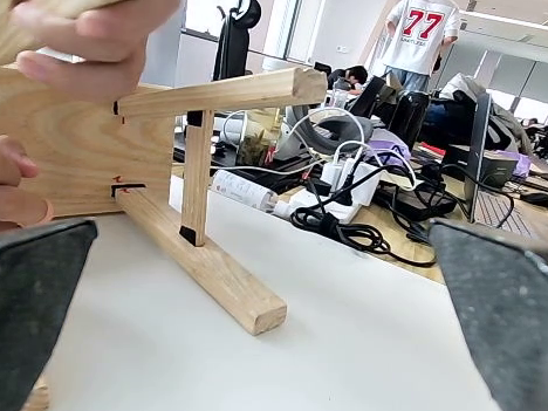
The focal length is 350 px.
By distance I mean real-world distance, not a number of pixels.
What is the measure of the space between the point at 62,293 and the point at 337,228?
41.6cm

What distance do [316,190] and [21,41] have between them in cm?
44.4

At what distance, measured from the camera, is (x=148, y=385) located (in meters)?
0.22

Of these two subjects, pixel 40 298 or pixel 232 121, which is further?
pixel 232 121

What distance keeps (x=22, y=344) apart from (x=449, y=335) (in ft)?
1.20

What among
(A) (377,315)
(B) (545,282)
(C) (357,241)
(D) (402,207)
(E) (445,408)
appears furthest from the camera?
(D) (402,207)

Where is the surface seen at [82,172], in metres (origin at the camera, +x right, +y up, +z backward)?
(-0.190, 0.033, -0.347)

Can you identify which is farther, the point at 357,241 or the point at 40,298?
the point at 357,241

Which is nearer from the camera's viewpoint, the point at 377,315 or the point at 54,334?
the point at 54,334

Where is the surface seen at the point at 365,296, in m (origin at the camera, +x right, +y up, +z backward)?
(0.094, -0.094, -0.370)

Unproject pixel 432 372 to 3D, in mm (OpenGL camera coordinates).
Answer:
(128, -136, -293)

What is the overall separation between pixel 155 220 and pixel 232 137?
1.172 feet

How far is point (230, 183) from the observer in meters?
0.52

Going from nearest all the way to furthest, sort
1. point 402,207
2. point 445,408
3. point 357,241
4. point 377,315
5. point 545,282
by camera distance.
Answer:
point 545,282
point 445,408
point 377,315
point 357,241
point 402,207

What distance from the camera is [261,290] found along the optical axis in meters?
0.30

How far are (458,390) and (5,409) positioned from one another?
312 mm

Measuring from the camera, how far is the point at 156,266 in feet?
1.07

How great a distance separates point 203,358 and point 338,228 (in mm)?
272

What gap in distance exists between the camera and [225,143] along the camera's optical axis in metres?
0.68

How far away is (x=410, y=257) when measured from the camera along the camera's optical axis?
1.660 ft

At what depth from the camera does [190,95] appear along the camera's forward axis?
0.27 metres

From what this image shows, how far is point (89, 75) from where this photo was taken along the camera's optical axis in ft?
0.61

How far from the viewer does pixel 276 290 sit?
1.115 ft
